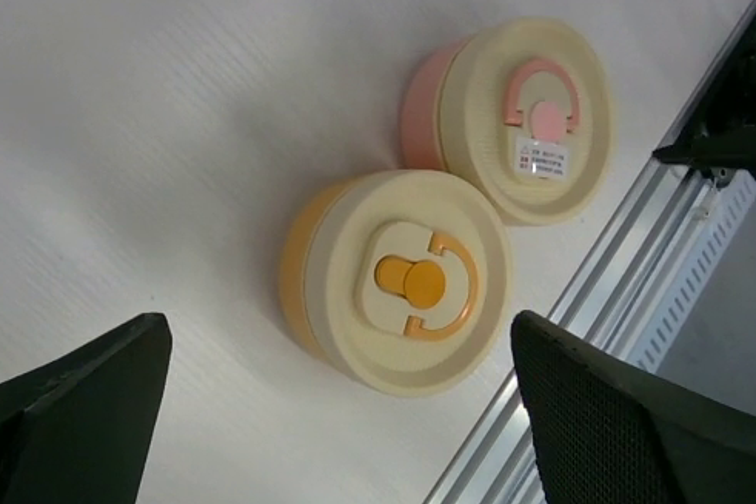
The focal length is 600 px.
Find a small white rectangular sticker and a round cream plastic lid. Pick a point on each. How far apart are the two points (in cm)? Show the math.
Small white rectangular sticker: pixel (536, 157), depth ~ 32.9 cm
Round cream plastic lid: pixel (527, 119), depth ~ 32.6 cm
Offset across the image ~ 2.1 cm
Depth offset = 32.9 - 32.6 = 0.3 cm
Distance = sqrt(offset across the image**2 + depth offset**2) = sqrt(2.1**2 + 0.3**2) = 2.1 cm
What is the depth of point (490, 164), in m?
0.320
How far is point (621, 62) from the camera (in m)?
0.459
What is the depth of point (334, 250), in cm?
28.0
